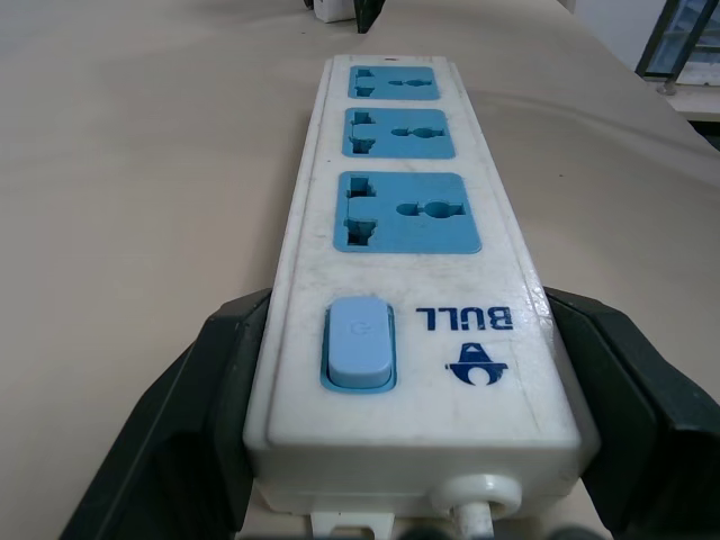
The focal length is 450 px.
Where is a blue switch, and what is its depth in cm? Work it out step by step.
Position in the image: (358, 362)
Edge pixels: (325, 344), (393, 344)
Apparent size = 393 - 325 = 68 px
Actual size ≈ 1.1 cm
Depth = focal length × actual size / apparent size = 450 × 1.1 / 68 = 7.3 cm
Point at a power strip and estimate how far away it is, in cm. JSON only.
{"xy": [413, 374], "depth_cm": 7.5}
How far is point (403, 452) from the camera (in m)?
0.07
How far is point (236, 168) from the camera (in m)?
0.17
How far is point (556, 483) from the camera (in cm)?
7.3
